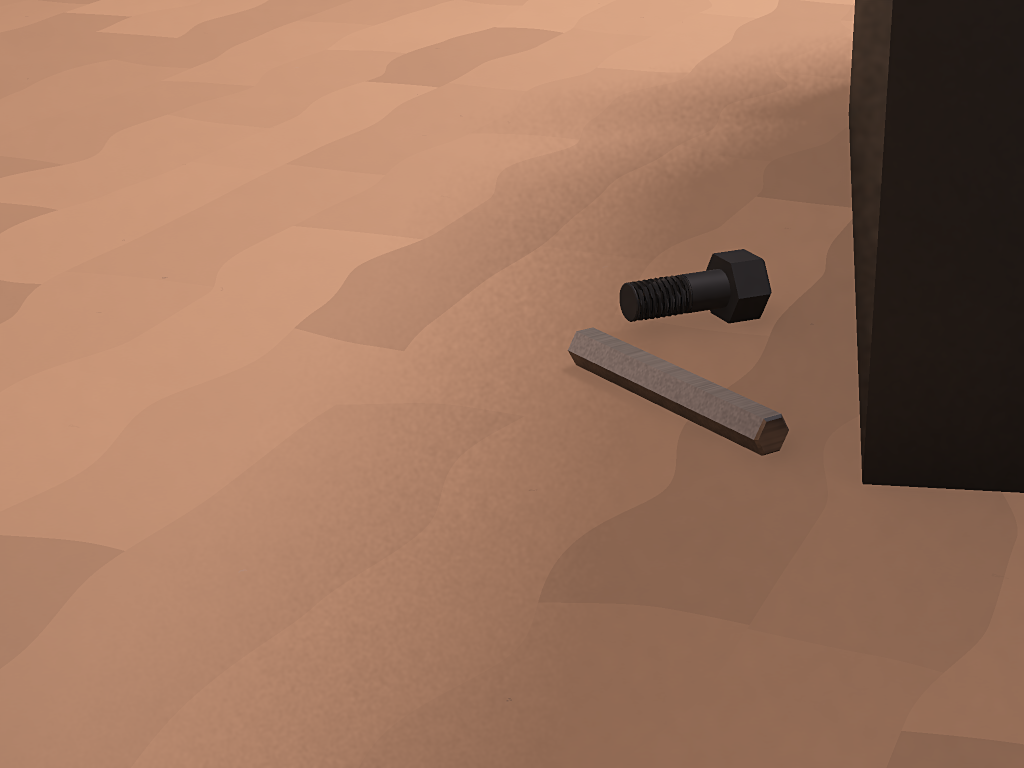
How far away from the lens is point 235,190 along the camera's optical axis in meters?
0.490

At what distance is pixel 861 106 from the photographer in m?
0.435

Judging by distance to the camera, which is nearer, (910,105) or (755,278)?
(910,105)

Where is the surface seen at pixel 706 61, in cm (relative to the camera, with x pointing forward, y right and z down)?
(63.0, 6.1, -10.1)

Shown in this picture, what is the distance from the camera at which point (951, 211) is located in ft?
0.998

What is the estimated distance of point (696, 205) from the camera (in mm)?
476

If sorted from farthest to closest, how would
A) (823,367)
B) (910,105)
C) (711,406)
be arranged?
1. (823,367)
2. (711,406)
3. (910,105)

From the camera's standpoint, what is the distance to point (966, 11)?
29.3 centimetres

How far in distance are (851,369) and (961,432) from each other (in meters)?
0.057

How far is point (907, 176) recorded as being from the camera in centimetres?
30.3

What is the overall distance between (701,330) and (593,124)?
172 millimetres

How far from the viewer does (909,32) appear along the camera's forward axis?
0.296m

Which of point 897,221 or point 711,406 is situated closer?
point 897,221

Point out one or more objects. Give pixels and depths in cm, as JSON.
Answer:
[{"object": "bolt", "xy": [712, 290], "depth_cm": 39.2}]

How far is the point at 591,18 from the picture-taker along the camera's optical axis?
0.699 m

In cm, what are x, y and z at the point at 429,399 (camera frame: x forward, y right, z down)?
(35.9, -1.5, 0.3)

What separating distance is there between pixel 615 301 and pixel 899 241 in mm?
109
